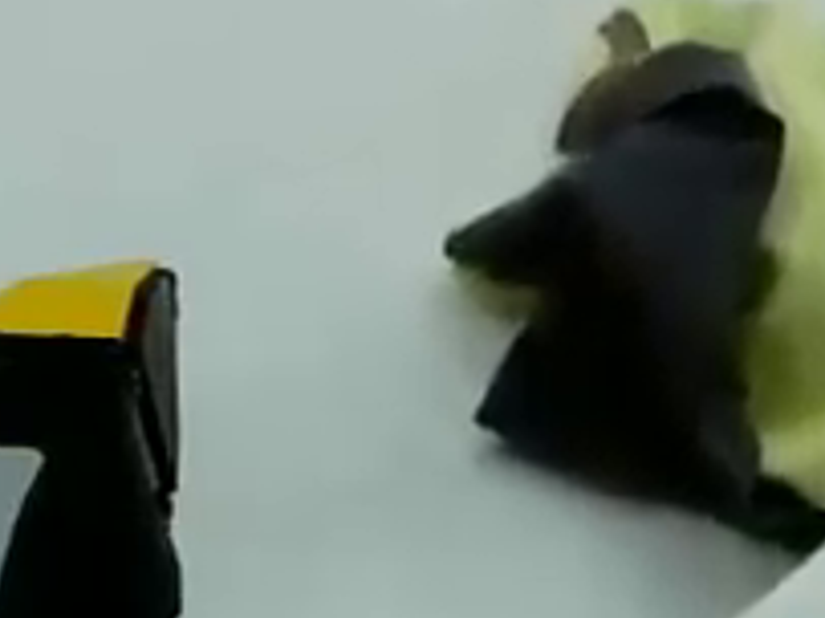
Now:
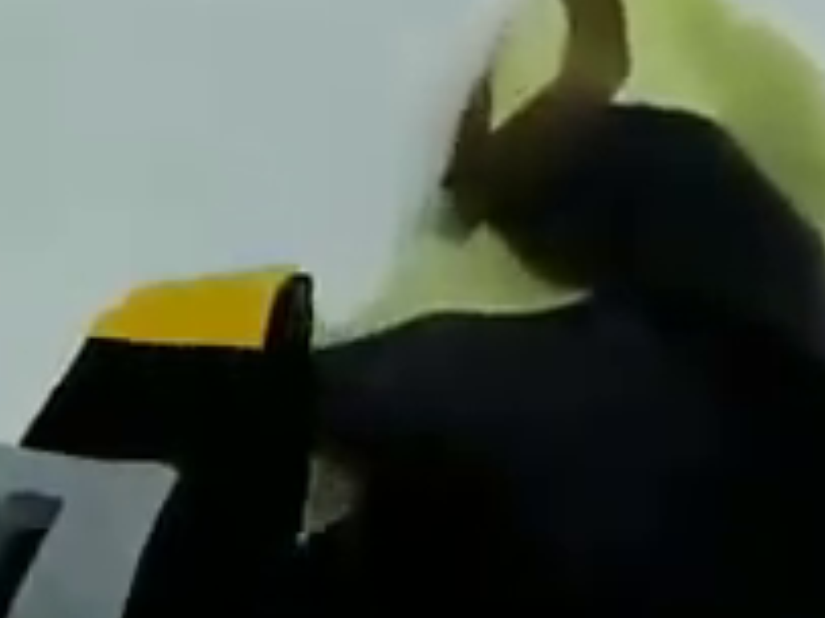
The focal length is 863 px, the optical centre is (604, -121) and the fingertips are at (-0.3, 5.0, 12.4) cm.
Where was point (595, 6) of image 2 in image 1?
[626, 33]
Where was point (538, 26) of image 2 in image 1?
[594, 60]
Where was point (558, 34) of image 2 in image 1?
[604, 57]
